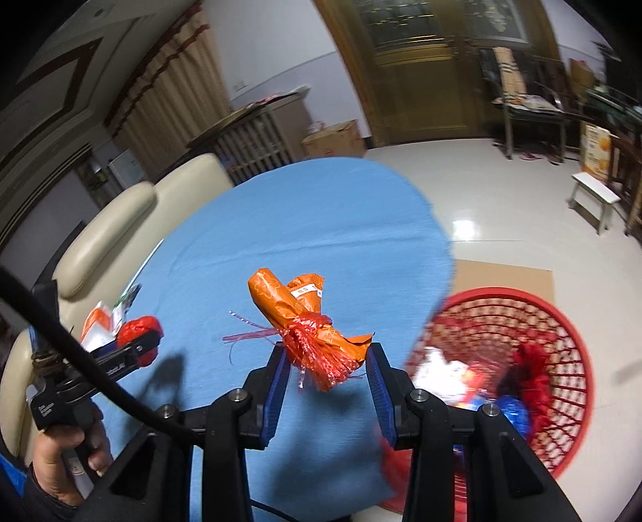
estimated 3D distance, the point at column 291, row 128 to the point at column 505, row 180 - 6.0 feet
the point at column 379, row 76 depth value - 5.6 feet
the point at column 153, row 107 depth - 7.4 feet
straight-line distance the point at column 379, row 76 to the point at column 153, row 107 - 10.4 feet
